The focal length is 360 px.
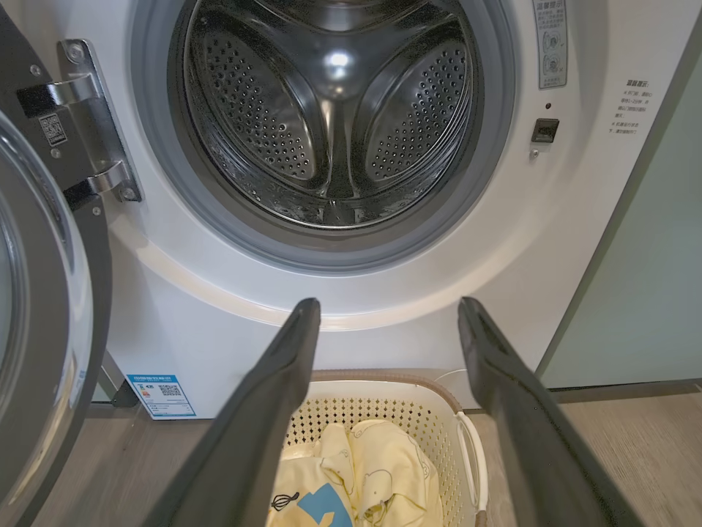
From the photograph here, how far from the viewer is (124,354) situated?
19.64 inches

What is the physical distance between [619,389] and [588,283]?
0.365 meters

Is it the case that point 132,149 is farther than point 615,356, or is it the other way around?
point 615,356

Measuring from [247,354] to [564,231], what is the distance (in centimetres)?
41.4

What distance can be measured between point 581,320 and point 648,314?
10.1 cm

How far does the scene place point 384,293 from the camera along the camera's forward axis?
44.3 centimetres

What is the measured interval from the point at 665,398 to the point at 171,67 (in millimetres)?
917

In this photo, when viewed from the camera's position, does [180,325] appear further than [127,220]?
Yes

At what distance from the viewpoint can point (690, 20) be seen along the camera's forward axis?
23.9cm

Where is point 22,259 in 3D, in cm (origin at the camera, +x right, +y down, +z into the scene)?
(-20.4, -0.2, 23.6)

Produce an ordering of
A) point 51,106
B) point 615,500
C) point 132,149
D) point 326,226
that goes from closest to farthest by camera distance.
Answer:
1. point 615,500
2. point 51,106
3. point 132,149
4. point 326,226

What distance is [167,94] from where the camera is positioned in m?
0.306

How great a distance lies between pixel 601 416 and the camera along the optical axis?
1.963ft

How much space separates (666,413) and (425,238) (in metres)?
0.623

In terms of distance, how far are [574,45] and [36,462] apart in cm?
46.5

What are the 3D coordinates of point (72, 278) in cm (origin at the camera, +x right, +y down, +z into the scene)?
(-15.9, 0.9, 21.9)

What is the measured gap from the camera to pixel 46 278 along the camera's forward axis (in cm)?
23.0

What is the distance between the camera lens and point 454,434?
449 mm

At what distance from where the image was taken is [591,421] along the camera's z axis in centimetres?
59.2

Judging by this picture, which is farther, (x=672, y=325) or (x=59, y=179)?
(x=672, y=325)

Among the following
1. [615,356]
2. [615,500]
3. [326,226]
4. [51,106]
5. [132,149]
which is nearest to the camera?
[615,500]

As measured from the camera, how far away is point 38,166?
0.188 metres

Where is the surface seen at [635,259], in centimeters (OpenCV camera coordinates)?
(33.6, -0.4, 38.8)
